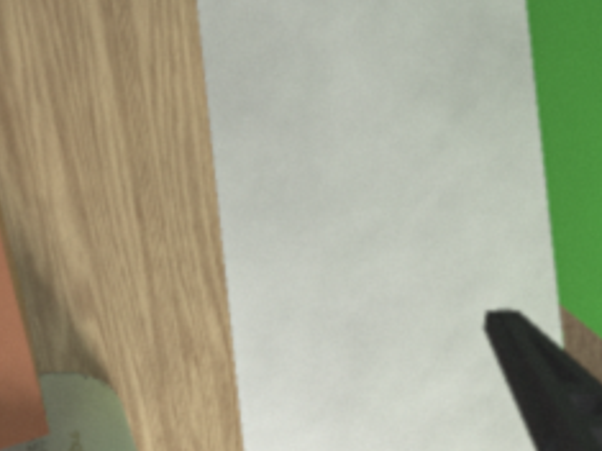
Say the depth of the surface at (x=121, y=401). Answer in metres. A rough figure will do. 0.35 metres
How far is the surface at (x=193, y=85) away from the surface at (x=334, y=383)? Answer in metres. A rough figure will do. 0.18 metres
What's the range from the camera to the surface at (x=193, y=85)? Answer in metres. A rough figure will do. 0.29 metres
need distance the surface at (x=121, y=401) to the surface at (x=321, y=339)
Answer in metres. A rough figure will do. 0.10 metres
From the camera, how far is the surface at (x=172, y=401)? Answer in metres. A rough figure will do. 0.36 metres
